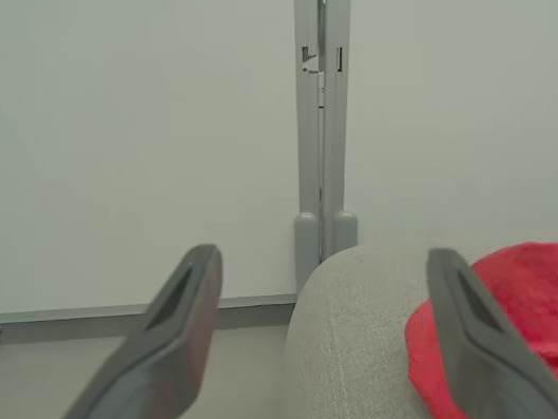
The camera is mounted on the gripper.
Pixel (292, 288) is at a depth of 916 mm.
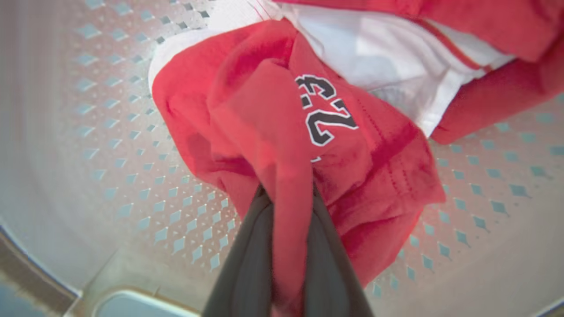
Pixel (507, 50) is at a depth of 90 mm.
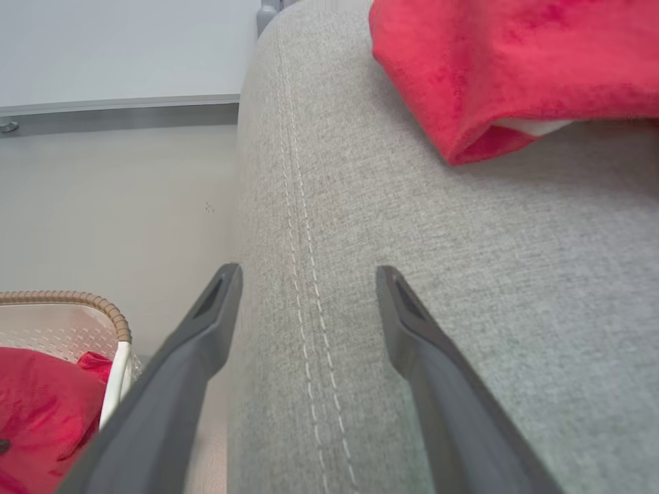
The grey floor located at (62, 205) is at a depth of 548 mm.
